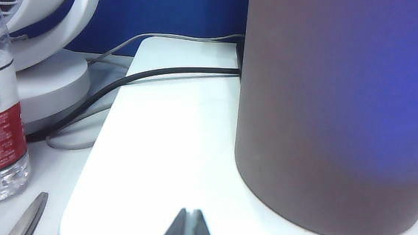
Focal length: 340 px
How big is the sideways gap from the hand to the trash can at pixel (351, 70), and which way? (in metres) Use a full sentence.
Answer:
Lining my fingers up with the trash can at pixel (351, 70) takes a sideways move of 0.080 m right.
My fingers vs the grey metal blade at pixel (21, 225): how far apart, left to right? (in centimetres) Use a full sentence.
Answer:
The left/right gap between the gripper fingers and the grey metal blade at pixel (21, 225) measures 16.3 cm left.
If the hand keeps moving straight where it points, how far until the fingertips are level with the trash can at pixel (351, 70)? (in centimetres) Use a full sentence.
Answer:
In the pointing direction, the distance still to close between the jaws and the trash can at pixel (351, 70) is 10.3 cm.
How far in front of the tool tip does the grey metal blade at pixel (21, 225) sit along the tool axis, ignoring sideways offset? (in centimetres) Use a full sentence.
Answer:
Along where the gripper points, the separation between its tips and the grey metal blade at pixel (21, 225) is 12.3 cm.
